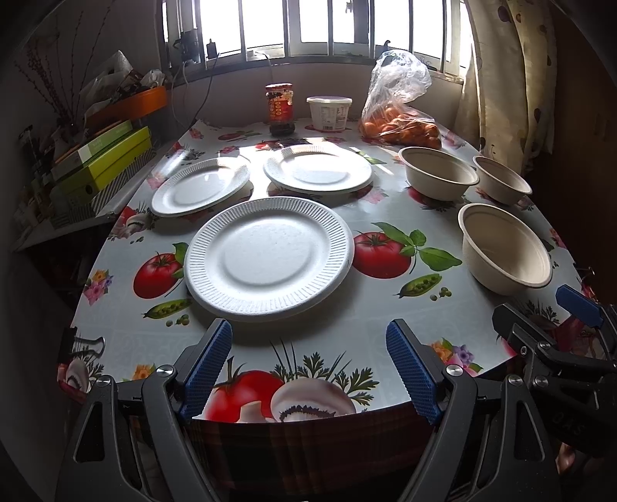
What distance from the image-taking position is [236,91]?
2.002 feet

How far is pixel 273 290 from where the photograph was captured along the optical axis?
210 millimetres

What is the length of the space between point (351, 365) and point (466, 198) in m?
0.335

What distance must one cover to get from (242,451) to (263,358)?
7.7 centimetres

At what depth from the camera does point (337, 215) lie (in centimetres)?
26.7

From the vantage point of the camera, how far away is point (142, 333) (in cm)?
18.0

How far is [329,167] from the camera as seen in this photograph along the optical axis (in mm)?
379

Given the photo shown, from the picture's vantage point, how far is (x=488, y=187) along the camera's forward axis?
11.92 inches

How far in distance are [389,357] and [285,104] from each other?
56.5 centimetres

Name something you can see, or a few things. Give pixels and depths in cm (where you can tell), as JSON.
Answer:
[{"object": "white tub", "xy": [329, 113], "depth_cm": 51.3}, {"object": "red-labelled jar", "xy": [280, 109], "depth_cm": 49.0}, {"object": "far-middle plate", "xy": [318, 168], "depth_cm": 37.4}, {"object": "curtain", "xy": [513, 77]}, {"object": "table", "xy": [370, 309], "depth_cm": 19.3}]

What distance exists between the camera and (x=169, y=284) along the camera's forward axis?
0.221 metres

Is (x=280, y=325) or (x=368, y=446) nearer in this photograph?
(x=368, y=446)

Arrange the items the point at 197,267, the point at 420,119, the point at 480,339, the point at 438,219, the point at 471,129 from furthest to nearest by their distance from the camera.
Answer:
the point at 471,129, the point at 420,119, the point at 438,219, the point at 197,267, the point at 480,339

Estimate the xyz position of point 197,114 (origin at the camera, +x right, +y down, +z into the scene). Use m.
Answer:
(-0.374, -0.492, 0.638)

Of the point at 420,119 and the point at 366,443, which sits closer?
the point at 366,443

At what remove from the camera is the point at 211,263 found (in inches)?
9.18

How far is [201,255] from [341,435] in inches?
8.42

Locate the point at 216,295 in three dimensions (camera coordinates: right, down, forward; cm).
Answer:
(-8.1, 3.2, 19.9)
